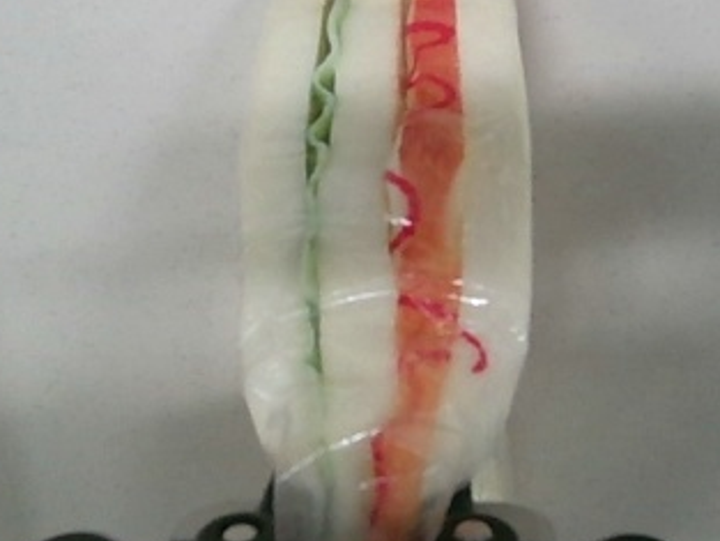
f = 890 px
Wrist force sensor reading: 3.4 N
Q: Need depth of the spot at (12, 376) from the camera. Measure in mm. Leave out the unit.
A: 222
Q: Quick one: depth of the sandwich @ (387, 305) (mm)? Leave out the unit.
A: 145
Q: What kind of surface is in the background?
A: A plain, light grey surface
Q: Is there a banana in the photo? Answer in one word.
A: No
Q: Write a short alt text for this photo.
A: A sandwich-like item in clear wrapping, with green and orange-red layers between white ones, sits at the robot's gripper.
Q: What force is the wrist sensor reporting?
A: The wrist force sensor is reporting 3.4 N.
